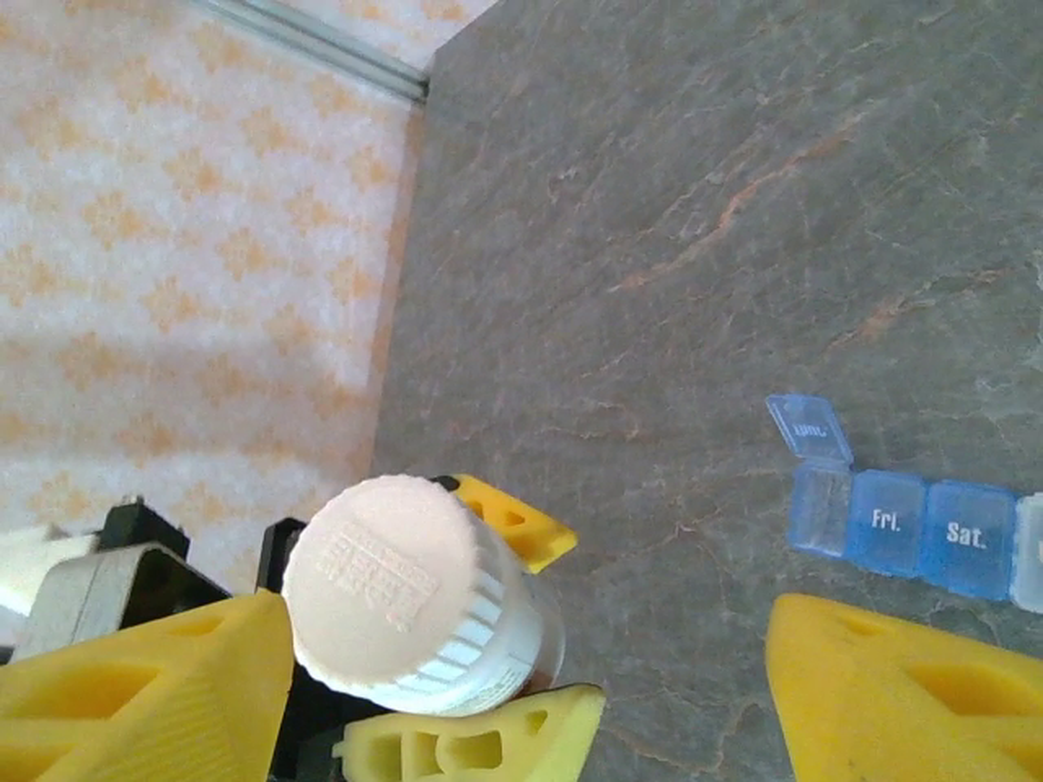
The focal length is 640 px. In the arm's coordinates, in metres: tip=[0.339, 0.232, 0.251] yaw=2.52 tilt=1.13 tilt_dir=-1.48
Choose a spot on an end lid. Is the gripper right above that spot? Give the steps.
End lid: pixel (805, 419)
Spot straight below the gripper: (1035, 599)
Offset right in the image ≈ -0.060 m
Offset up in the image ≈ 0.072 m
Image right, in the arm's axes = (cos(yaw), sin(yaw)) = (cos(2.52), sin(2.52)) = (-0.813, 0.582)
Image up, in the arm's axes = (-sin(yaw), cos(yaw)) = (-0.582, -0.813)
Move = offset right × image right + offset up × image up = -0.060 × (-0.813, 0.582) + 0.072 × (-0.582, -0.813) = (0.007, -0.093) m
Goal = tip + move = (0.339, 0.232) + (0.007, -0.093) = (0.346, 0.139) m
Distance to move = √(0.007² + (-0.093)²) = 0.093 m
Lined up (within 0.02 m)? 0.093 ≥ 0.02, so no
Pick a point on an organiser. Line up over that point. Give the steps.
Organiser: pixel (962, 536)
Spot straight below the gripper: (1035, 599)
Offset right in the image ≈ -0.017 m
Offset up in the image ≈ 0.022 m
Image right, in the arm's axes = (cos(yaw), sin(yaw)) = (cos(2.52), sin(2.52)) = (-0.813, 0.582)
Image up, in the arm's axes = (-sin(yaw), cos(yaw)) = (-0.582, -0.813)
Move = offset right × image right + offset up × image up = -0.017 × (-0.813, 0.582) + 0.022 × (-0.582, -0.813) = (0.001, -0.028) m
Goal = tip + move = (0.339, 0.232) + (0.001, -0.028) = (0.340, 0.204) m
Distance to move = √(0.001² + (-0.028)²) = 0.028 m
Already lined up (within 0.02 m)? 0.028 ≥ 0.02, so no
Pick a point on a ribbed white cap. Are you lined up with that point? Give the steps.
Ribbed white cap: pixel (393, 582)
Spot straight below the gripper: (1035, 599)
Offset right in the image ≈ -0.033 m
Offset up in the image ≈ 0.006 m
Image right, in the arm's axes = (cos(yaw), sin(yaw)) = (cos(2.52), sin(2.52)) = (-0.813, 0.582)
Image up, in the arm's axes = (-sin(yaw), cos(yaw)) = (-0.582, -0.813)
Move = offset right × image right + offset up × image up = -0.033 × (-0.813, 0.582) + 0.006 × (-0.582, -0.813) = (0.023, -0.024) m
Goal = tip + move = (0.339, 0.232) + (0.023, -0.024) = (0.362, 0.208) m
Distance to move = √(0.023² + (-0.024)²) = 0.033 m
Lined up (within 0.02 m)? 0.033 ≥ 0.02, so no
